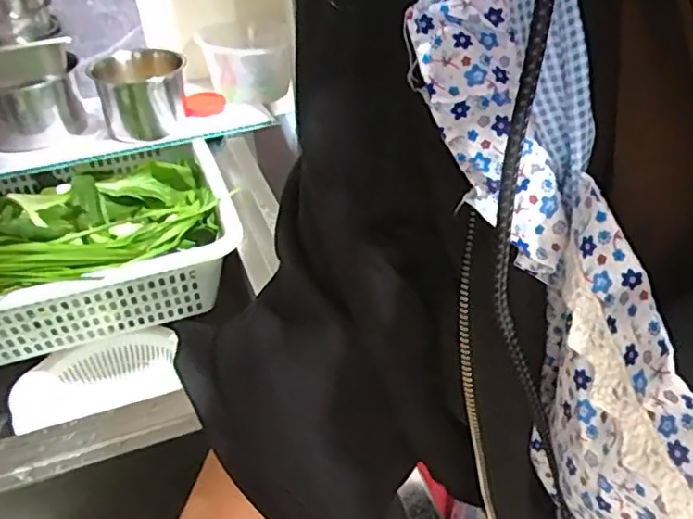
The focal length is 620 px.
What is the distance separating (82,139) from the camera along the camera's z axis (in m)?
0.961

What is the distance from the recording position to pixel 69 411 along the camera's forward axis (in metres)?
0.807

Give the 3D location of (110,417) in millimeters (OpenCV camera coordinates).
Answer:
(-204, 136, 535)

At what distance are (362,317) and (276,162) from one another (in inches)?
35.23

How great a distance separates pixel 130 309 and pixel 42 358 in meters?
0.134

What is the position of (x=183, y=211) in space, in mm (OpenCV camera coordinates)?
(-210, -62, 799)

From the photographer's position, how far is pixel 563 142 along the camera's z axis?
0.200 metres

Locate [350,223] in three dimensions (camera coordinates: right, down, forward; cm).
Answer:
(0.2, -1.6, 27.1)

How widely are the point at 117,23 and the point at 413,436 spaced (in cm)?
92.6

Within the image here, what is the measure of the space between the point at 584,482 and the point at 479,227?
9.6cm

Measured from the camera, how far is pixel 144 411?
21.14 inches

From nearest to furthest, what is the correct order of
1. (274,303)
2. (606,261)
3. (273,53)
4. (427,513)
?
(606,261), (274,303), (427,513), (273,53)

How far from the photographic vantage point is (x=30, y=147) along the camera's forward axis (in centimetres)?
92.9

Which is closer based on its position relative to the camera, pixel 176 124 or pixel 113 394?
pixel 113 394

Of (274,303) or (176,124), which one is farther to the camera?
(176,124)

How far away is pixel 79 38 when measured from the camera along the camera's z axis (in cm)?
97.8

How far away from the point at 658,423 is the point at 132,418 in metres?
0.460

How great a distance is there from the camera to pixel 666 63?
6.81 inches

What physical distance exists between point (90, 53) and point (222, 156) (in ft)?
1.026

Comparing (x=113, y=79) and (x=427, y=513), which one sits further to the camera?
(x=113, y=79)

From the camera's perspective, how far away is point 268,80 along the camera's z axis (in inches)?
40.33

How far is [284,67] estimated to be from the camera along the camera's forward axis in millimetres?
1031

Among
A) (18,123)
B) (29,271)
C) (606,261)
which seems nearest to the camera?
(606,261)
